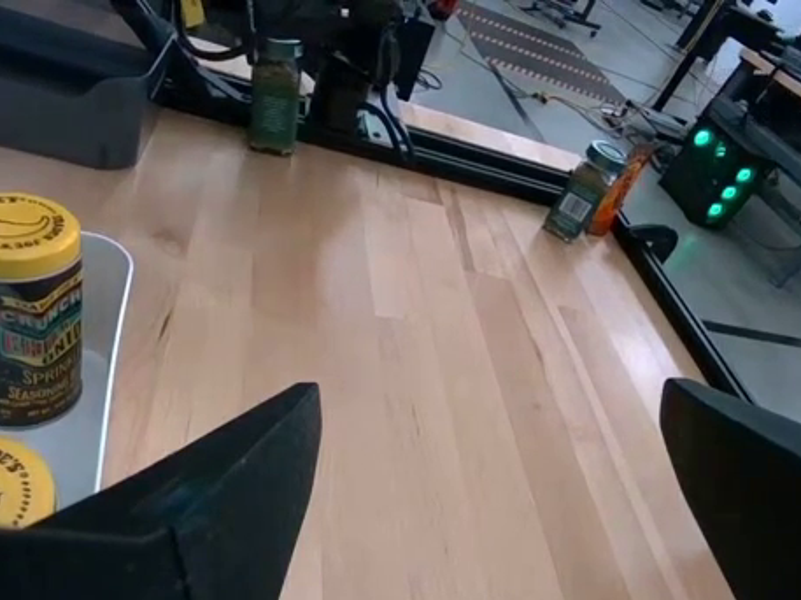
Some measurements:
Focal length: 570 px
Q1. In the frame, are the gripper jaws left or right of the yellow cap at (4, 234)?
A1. Right.

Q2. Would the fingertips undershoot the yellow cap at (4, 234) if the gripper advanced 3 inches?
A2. Yes.

